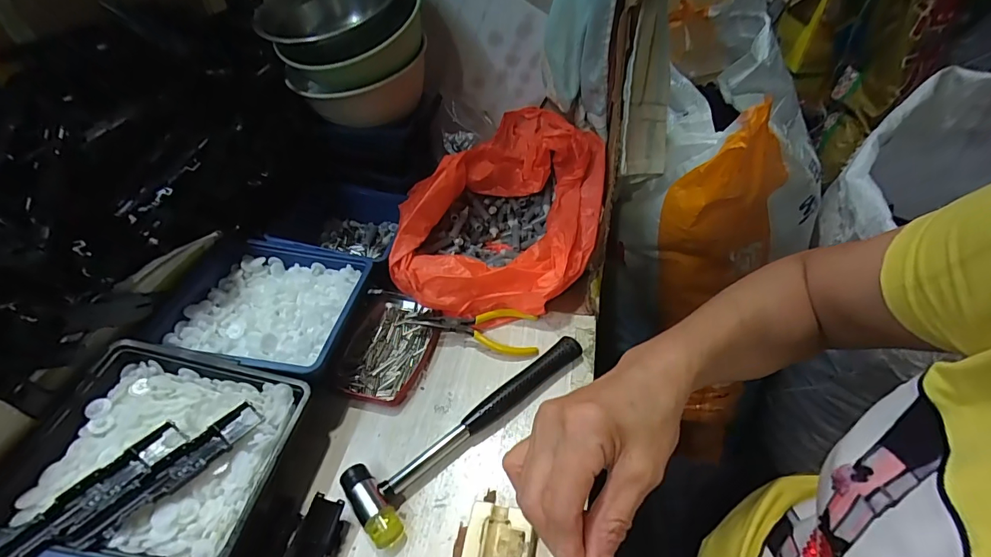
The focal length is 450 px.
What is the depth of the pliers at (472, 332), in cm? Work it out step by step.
Edges: (402, 322), (538, 352)
True size parallel to the image plane ≈ 13.9 cm
Apparent size = √((538 - 402)² + (352 - 322)²) = 139 px
Depth = focal length · true size / apparent size = 450 · 13.9 / 139 = 45.0 cm
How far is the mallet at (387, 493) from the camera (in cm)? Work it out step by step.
Edges: (567, 336), (368, 538)
True size parallel to the image plane ≈ 24.4 cm
Apparent size = √((567 - 368)² + (538 - 336)²) = 284 px
Depth = focal length · true size / apparent size = 450 · 24.4 / 284 = 38.7 cm
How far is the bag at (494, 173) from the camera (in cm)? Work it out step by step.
Edges: (400, 212), (601, 212)
True size parallel to the image plane ≈ 23.2 cm
Apparent size = 601 - 400 = 201 px
Depth = focal length · true size / apparent size = 450 · 23.2 / 201 = 51.9 cm
